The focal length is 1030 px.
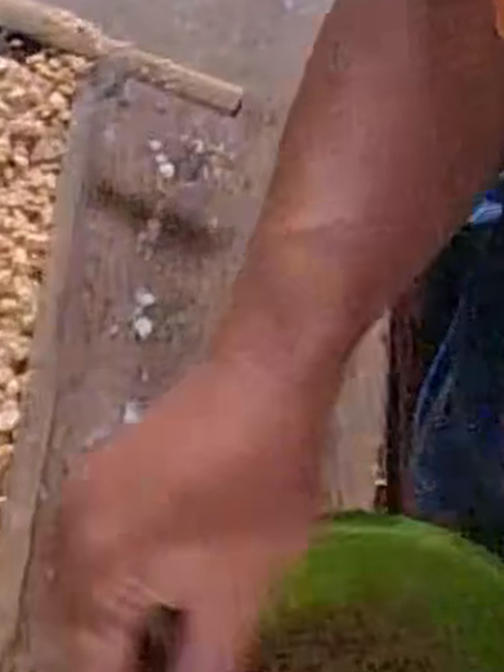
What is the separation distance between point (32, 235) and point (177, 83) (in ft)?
0.389

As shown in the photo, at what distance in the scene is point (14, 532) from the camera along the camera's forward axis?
1.578 ft

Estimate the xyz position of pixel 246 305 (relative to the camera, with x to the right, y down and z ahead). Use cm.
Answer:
(-0.2, -1.1, 35.1)

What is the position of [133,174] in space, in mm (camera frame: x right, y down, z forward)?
(-69, -93, 589)

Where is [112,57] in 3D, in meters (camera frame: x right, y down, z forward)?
(-0.077, -0.154, 0.561)

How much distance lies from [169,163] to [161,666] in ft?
1.051

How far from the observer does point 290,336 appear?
34.7 centimetres

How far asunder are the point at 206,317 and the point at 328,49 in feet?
0.652

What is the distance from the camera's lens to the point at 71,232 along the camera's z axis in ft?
1.755

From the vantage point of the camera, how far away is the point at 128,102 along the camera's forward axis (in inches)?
23.67

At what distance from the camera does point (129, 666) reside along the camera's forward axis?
1.066ft

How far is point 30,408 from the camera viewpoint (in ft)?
1.622

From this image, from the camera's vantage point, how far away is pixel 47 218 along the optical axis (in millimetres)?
534

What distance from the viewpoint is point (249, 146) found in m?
0.600

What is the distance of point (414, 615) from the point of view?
45.5 cm

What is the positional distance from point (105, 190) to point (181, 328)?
9.5 centimetres
